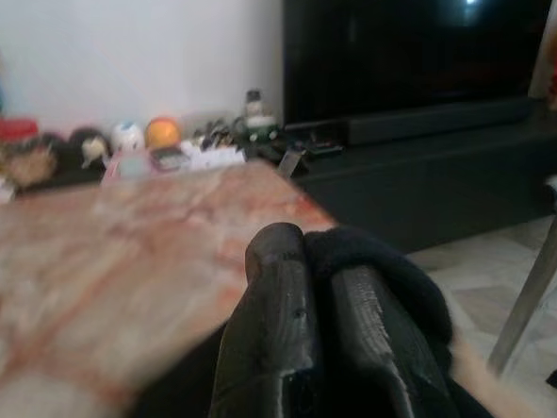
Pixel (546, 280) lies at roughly 387 mm from the camera.
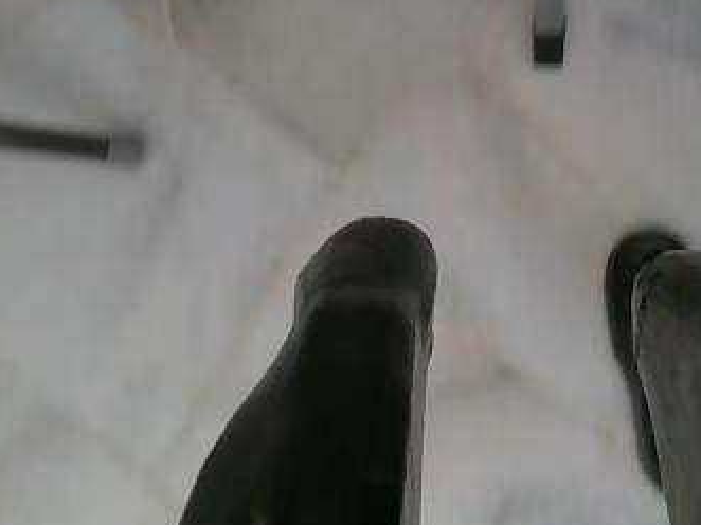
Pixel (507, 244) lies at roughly 643 mm from the camera.
